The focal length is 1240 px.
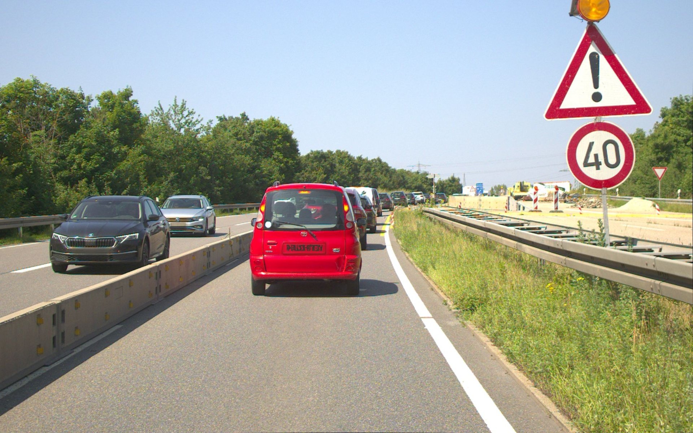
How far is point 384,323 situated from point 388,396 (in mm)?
5510

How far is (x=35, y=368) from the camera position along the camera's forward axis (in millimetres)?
10096

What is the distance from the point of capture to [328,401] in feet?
29.9

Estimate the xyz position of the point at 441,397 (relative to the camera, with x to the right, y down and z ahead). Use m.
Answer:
(0.74, 1.40, 9.40)

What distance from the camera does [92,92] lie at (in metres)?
76.7

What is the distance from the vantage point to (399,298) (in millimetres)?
17815

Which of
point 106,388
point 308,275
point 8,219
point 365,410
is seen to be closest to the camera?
point 365,410

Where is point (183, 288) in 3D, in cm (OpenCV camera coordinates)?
(-240, 114, 1851)

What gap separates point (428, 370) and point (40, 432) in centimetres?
387

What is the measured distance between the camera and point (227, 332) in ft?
44.3

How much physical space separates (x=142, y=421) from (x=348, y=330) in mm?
5691

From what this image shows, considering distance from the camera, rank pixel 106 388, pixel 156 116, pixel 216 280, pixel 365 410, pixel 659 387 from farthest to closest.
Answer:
pixel 156 116 > pixel 216 280 > pixel 106 388 > pixel 365 410 > pixel 659 387

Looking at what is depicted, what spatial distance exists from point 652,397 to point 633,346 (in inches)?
40.4

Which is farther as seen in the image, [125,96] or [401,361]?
[125,96]

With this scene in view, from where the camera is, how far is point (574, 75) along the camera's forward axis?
13232 mm

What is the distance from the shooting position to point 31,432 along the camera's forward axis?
782cm

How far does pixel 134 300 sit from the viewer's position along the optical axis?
1468 cm

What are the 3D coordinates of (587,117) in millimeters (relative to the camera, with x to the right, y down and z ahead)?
(2593, -1007, 13170)

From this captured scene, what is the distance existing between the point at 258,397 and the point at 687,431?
384 centimetres

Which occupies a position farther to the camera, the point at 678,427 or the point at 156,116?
the point at 156,116

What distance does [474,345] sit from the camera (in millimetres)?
12479

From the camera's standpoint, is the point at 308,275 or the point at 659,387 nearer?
the point at 659,387

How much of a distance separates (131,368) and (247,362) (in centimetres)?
104
